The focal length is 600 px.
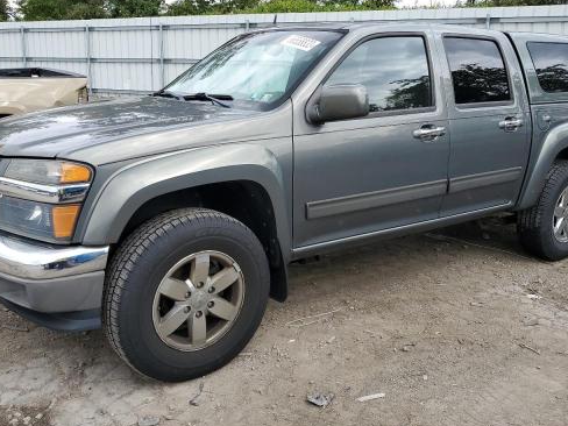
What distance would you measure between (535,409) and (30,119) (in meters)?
3.01

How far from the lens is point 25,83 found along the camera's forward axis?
654cm

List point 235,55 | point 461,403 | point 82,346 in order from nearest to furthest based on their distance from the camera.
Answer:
point 461,403 → point 82,346 → point 235,55

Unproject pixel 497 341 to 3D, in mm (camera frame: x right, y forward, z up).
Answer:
(1244, 3486, -749)

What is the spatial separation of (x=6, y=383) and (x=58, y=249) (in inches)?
34.2

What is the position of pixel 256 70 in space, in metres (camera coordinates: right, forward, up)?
(-0.17, 3.69, 0.88)

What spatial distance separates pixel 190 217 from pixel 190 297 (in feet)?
1.27

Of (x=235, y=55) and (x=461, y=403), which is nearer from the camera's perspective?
(x=461, y=403)

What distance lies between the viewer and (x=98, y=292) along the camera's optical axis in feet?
8.89

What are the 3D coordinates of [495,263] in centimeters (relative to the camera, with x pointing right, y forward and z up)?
(169, 478, -41)

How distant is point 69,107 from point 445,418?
2733 millimetres

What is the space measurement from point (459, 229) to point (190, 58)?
10.2m

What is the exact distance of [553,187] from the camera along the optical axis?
15.0 feet

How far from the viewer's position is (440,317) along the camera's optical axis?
150 inches

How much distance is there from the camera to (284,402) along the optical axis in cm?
289

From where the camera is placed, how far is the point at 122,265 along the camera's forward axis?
8.98 feet

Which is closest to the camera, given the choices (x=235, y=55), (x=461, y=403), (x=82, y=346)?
(x=461, y=403)

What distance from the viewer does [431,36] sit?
3.90 metres

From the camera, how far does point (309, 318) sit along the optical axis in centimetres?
378

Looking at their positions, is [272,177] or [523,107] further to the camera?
[523,107]

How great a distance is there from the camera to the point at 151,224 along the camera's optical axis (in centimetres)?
286

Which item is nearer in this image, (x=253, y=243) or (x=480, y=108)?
(x=253, y=243)

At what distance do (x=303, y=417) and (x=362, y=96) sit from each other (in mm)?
1633
